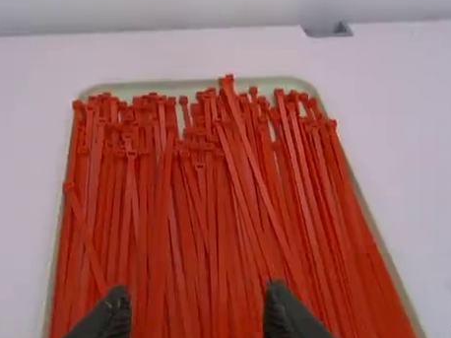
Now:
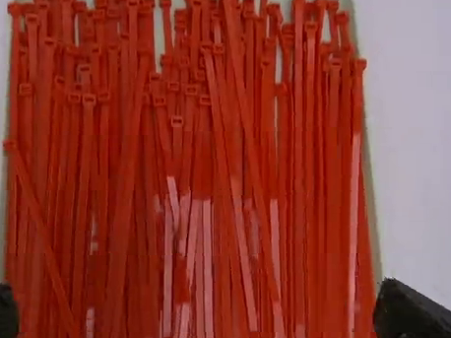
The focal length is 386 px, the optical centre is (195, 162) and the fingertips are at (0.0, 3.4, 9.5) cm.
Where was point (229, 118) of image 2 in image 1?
[241, 164]
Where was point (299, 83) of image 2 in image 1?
[290, 139]
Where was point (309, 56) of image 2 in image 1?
[293, 123]
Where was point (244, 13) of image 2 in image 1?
[241, 101]
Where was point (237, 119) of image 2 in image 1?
[247, 163]
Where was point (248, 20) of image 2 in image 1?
[245, 105]
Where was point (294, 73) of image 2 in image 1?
[284, 133]
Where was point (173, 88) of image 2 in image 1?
[195, 147]
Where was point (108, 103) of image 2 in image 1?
[146, 157]
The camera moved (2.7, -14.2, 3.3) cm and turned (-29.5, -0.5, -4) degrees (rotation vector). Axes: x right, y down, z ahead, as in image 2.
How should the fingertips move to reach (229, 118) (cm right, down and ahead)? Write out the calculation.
Same point in image 1: (241, 164)
Lens distortion: small
Without the rotation = (241, 164) rotated by (29.5, 0.5, 4) degrees = (259, -50)
Disparity in y = -50 - 118 = -168 px
Pixels from centre = -50 - 162 = -212 px
Depth = (focal length * move down - pixels from centre * move ahead) / disparity = (386 * (-14.2) - (-212) * 3.3) / (-168) = (-5481.2 - (-699.6)) / (-168) = -4781.6 / (-168) = 28.5 cm
Right of the camera = (x - centre x) * depth / focal length = (229 - 195) * 28.5 / 386 = 2.5 cm
Down from the camera = (y - centre y) * depth / focal length = (118 - 162) * 28.5 / 386 = -3.2 cm
Offset = (right, down, depth) - fingertips = (2.5, -3.2, 28.5) - (0.0, 3.4, 9.5) = (2.5, -6.6, 19.0) cm
Would closing now pinch that exact spot? no
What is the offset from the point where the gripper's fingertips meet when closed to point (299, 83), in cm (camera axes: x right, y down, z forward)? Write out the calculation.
Same point in image 1: (290, 139)
Lens distortion: small
Without the rotation = (290, 139) rotated by (29.5, 0.5, 4) degrees = (321, -79)
Disparity in y = -79 - 83 = -162 px
Pixels from centre = -79 - 162 = -241 px
Depth = (focal length * move down - pixels from centre * move ahead) / disparity = (386 * (-14.2) - (-241) * 3.3) / (-162) = (-5481.2 - (-795.3)) / (-162) = -4685.9 / (-162) = 28.9 cm
Right of the camera = (x - centre x) * depth / focal length = (299 - 195) * 28.9 / 386 = 7.8 cm
Down from the camera = (y - centre y) * depth / focal length = (83 - 162) * 28.9 / 386 = -5.9 cm
Offset = (right, down, depth) - fingertips = (7.8, -5.9, 28.9) - (0.0, 3.4, 9.5) = (7.8, -9.3, 19.4) cm
Would closing now pinch that exact spot? no
